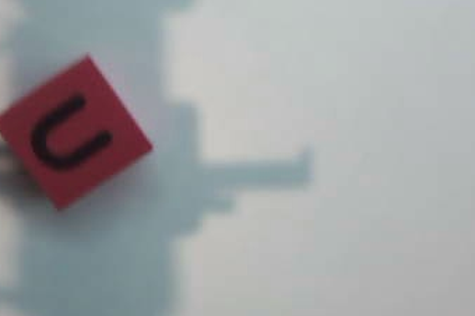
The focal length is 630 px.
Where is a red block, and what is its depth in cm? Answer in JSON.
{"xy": [70, 130], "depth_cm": 27.4}
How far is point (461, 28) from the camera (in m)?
0.35
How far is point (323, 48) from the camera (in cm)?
33.8
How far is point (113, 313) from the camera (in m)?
0.33
